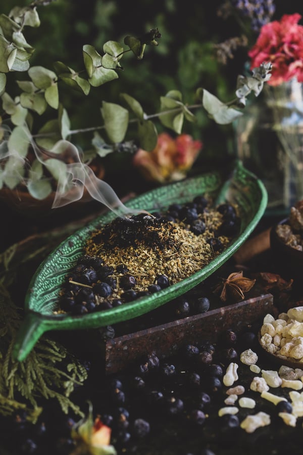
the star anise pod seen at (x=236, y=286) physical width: 2.0 cm
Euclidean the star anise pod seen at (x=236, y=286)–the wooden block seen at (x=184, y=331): 4.1 cm
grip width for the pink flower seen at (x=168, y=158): 5.6 cm
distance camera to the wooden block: 41.9 cm
